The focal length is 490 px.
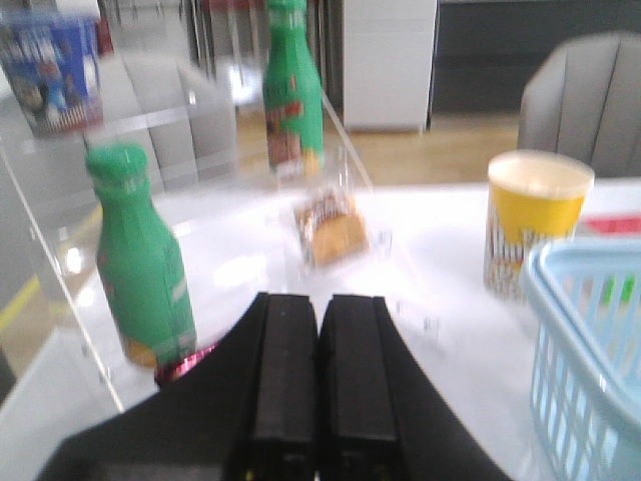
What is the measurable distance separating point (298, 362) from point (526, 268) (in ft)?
1.228

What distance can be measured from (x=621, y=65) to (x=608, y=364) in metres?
1.558

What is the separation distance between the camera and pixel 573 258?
17.67 inches

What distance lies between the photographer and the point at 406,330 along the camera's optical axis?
62.3 cm

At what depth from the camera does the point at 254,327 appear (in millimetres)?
99

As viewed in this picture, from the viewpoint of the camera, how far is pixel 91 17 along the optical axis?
45.1 centimetres

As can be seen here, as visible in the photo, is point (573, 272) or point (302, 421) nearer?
point (302, 421)

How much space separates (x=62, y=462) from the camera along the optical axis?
5.9cm

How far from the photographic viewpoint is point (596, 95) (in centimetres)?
160.7

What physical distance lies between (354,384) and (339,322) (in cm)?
2.0

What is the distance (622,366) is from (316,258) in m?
0.331

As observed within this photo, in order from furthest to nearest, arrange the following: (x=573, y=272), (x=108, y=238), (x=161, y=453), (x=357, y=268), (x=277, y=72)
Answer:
1. (x=357, y=268)
2. (x=277, y=72)
3. (x=573, y=272)
4. (x=108, y=238)
5. (x=161, y=453)

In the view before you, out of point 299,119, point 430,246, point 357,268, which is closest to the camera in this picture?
point 299,119

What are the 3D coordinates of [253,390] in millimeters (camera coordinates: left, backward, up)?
(11, -81, -28)

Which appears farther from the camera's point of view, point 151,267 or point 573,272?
point 573,272

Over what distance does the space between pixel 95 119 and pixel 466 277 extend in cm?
52.4

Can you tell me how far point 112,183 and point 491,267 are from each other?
49.9 cm

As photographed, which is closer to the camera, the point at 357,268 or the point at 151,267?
the point at 151,267

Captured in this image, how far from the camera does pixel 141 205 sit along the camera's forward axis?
0.377 metres

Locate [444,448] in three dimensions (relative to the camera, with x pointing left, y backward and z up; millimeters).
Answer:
(-17, -70, -33)

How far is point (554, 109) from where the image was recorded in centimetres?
162.8

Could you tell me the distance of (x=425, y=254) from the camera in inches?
30.39

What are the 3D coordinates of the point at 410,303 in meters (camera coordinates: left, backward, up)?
(-0.121, -0.671, -0.116)
